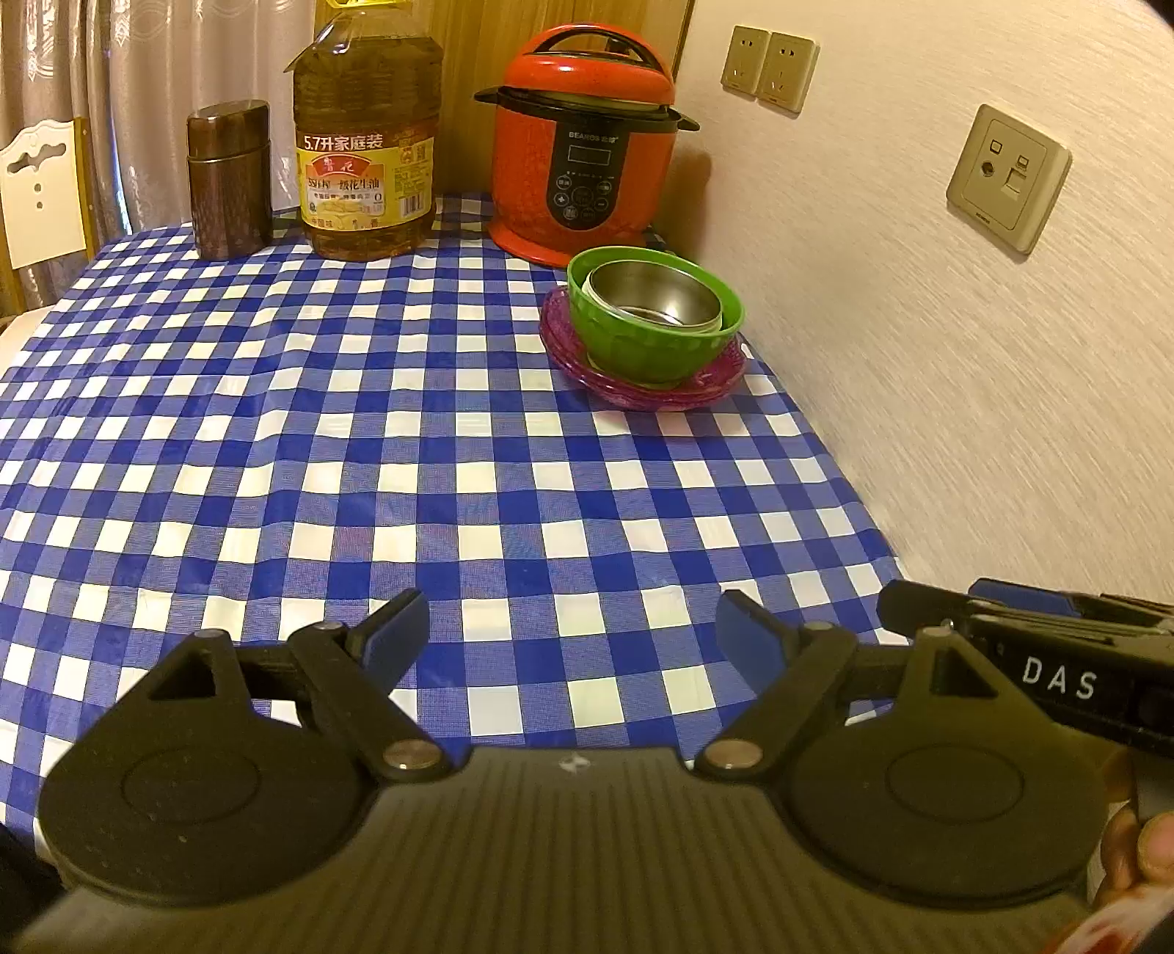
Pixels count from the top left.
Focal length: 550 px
**Question:** For my lab report, what is the width of the green bowl?
**Answer:** That'd be about 5.0 inches.

**Question:** What's nearer the camera in this picture, the green bowl or the red cooker?
**Answer:** The closer one is the green bowl.

**Question:** what depth is the dark canister at
**Answer:** It's 18.1 inches away.

